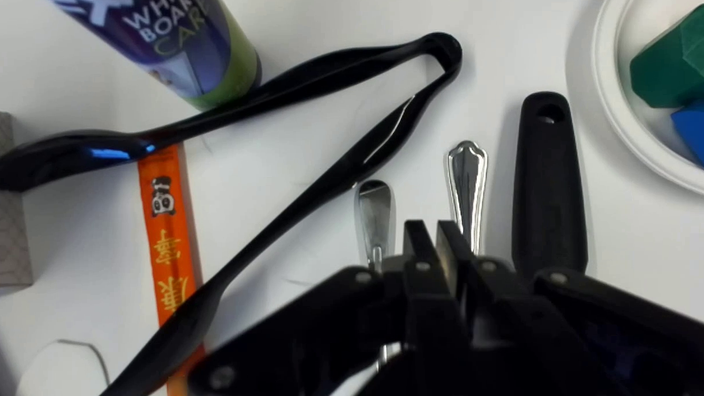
the white plate camera depth = 9.2 inches.
camera-to-point <553, 316> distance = 3.8 inches.
green block position in the image = <677, 59>
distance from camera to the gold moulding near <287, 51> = Not in view.
the black-handled utensil near <551, 188> z-depth = 8.6 inches.
